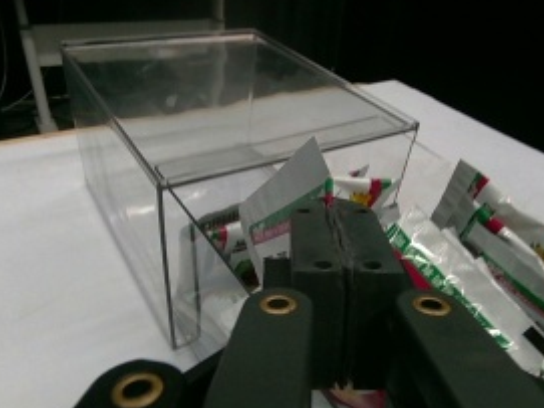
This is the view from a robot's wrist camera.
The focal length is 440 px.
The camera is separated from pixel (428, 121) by 0.534 metres.
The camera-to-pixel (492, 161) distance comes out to 0.464 metres.
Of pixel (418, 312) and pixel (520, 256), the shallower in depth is pixel (418, 312).
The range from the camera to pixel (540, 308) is 0.184 metres.
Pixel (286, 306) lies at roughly 0.072 metres from the camera.
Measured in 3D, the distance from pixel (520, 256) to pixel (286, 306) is 0.157 metres.
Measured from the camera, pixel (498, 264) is 0.194 metres away.
